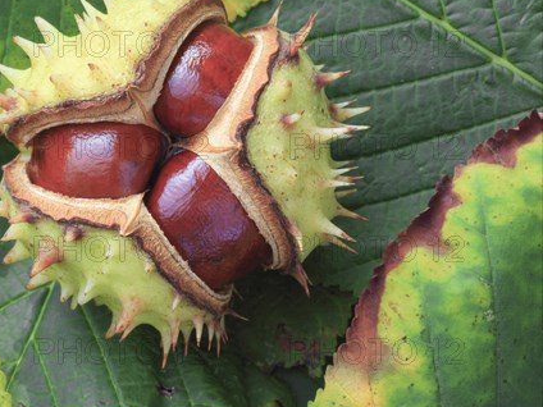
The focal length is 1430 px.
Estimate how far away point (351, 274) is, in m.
0.267
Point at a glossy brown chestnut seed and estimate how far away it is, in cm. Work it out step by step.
Location: (96, 159)
Edges: (28, 163), (163, 155)
Apparent size = √((163 - 28)² + (163 - 155)²) = 135 px
Real size ≈ 2.2 cm
Distance from the camera = focal length × real size / apparent size = 1430 × 2.2 / 135 = 23.3 cm
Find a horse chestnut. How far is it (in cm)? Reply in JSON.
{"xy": [190, 193], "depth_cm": 23.2}
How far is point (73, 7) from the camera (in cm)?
26.7
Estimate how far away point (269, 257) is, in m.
0.244
